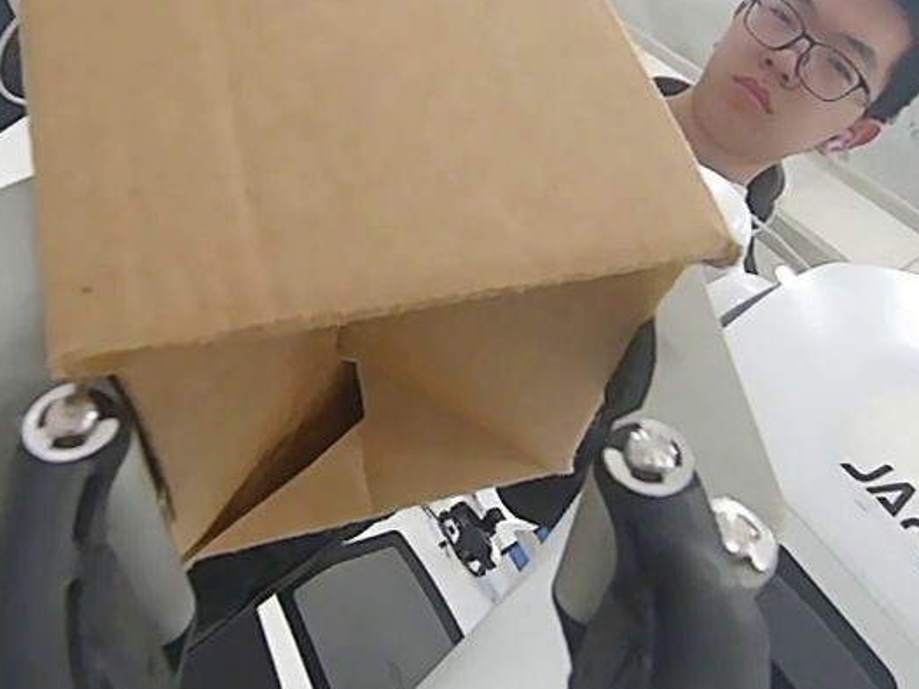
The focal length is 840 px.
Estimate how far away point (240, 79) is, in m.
0.096
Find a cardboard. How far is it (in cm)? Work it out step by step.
Pixel: (373, 191)
Opposite edges: (37, 224), (699, 174)
Apparent size = sqrt((699 - 37)**2 + (224 - 174)**2) = 664 px
Real size ~ 7.3 cm
Depth = focal length * real size / apparent size = 840 * 7.3 / 664 = 9.2 cm
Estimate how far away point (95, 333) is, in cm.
7.8
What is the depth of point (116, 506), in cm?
8.3
